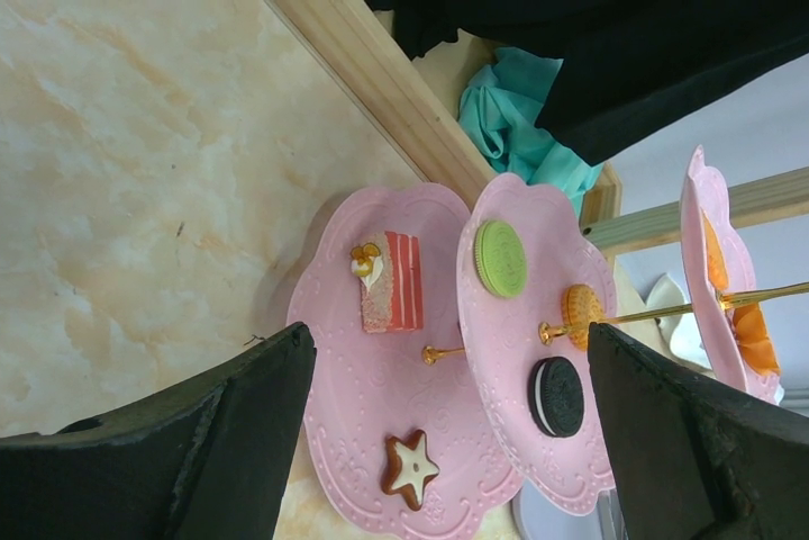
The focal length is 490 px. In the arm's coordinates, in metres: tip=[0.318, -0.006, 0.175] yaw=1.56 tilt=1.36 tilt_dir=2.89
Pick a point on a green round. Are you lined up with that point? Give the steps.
Green round: at (499, 258)
Spot straight below the gripper: (216, 384)
Offset right in the image ≈ 0.095 m
Offset up in the image ≈ 0.069 m
Image right, in the arm's axes = (cos(yaw), sin(yaw)) = (cos(1.56), sin(1.56)) = (0.011, 1.000)
Image up, in the arm's axes = (-sin(yaw), cos(yaw)) = (-1.000, 0.011)
Move = offset right × image right + offset up × image up = 0.095 × (0.011, 1.000) + 0.069 × (-1.000, 0.011) = (-0.068, 0.096) m
Goal = tip + move = (0.318, -0.006) + (-0.068, 0.096) = (0.250, 0.090) m
Length of the move = √((-0.068)² + 0.096²) = 0.118 m
Lined up (within 0.02 m)? 0.118 ≥ 0.02, so no
